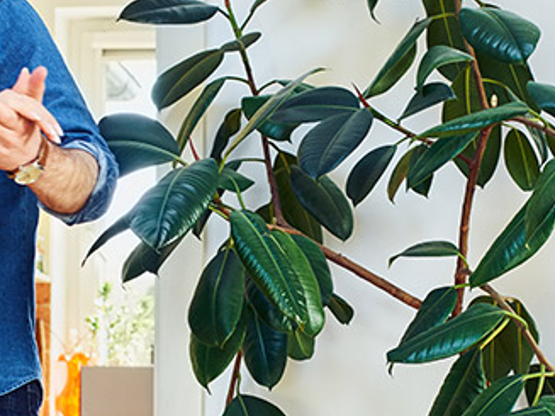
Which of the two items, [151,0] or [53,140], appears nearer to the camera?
[53,140]

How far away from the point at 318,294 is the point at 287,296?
0.15 ft

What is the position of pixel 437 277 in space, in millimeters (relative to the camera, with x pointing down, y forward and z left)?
(118, 2728, -270)

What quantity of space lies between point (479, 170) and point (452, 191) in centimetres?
18

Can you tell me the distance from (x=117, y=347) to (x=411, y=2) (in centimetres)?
289

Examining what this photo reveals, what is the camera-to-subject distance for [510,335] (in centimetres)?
239

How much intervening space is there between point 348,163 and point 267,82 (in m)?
0.20

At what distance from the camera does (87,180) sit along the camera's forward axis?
1861mm

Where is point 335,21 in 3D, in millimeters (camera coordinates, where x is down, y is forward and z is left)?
(-320, 2765, -99)

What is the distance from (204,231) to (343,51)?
1.28 ft

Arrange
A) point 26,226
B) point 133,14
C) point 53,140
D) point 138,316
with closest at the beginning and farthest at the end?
point 53,140, point 26,226, point 133,14, point 138,316

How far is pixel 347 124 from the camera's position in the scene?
7.71 ft

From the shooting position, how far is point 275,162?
101 inches

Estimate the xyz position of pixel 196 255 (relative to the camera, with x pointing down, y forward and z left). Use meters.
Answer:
(0.08, 2.74, 0.14)

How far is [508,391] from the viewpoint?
220cm

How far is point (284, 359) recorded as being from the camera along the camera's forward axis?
2425 millimetres

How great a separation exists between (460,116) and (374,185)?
0.81 ft

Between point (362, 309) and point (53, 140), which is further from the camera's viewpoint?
point (362, 309)

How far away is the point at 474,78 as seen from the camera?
2.46 metres

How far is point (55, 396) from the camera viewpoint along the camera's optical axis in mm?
5288

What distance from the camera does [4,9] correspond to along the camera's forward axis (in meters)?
2.08

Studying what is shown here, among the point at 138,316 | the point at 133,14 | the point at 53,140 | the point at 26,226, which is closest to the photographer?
the point at 53,140
